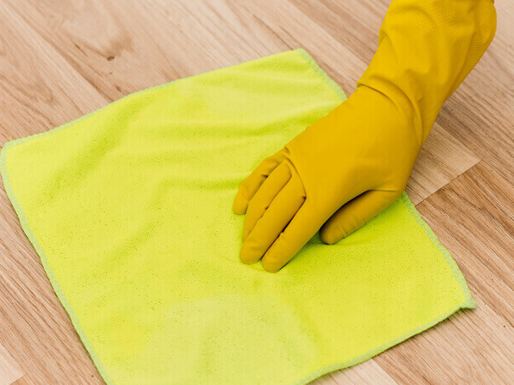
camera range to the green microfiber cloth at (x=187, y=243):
882 mm
